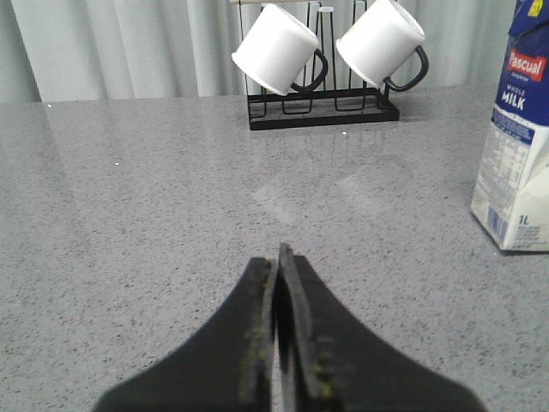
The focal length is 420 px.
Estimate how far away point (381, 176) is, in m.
0.491
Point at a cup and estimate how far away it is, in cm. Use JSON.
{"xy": [279, 45], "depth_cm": 54.2}
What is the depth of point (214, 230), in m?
0.406
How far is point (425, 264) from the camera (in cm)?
35.1
